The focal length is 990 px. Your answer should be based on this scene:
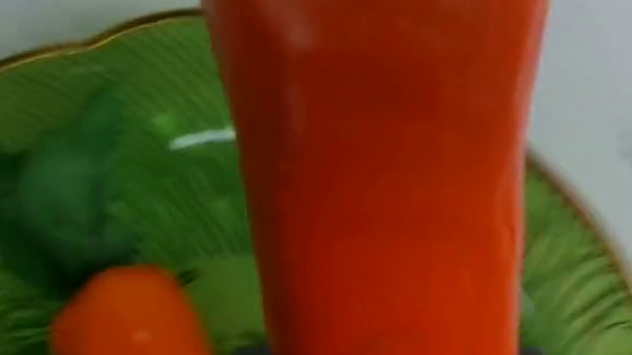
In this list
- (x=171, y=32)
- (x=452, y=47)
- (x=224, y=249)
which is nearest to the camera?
(x=452, y=47)

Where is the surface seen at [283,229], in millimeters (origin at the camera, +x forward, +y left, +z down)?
(81, 3, 4)

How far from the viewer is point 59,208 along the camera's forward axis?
0.278 m

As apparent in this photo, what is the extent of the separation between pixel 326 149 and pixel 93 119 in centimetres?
20.0

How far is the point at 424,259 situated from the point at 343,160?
0.037 feet

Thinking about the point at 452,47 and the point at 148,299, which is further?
the point at 148,299

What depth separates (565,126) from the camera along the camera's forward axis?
269mm

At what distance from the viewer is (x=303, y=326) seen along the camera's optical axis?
0.085 m

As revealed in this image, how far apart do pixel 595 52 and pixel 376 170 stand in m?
0.205

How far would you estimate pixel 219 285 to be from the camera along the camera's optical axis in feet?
0.948

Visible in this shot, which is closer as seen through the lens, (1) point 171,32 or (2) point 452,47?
(2) point 452,47

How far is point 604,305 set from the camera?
0.763 feet

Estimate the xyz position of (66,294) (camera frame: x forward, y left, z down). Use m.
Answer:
(0.296, 0.073, 0.034)

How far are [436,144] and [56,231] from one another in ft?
0.727

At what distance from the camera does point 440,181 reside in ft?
0.254

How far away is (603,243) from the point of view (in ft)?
0.822

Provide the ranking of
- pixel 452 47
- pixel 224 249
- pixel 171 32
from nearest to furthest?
pixel 452 47, pixel 171 32, pixel 224 249

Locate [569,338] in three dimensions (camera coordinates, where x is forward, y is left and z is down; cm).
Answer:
(23.7, -6.1, 3.9)

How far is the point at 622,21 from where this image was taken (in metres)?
0.264

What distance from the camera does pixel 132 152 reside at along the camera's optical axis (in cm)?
27.3

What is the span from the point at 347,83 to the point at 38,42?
0.847 ft

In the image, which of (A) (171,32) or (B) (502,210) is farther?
(A) (171,32)
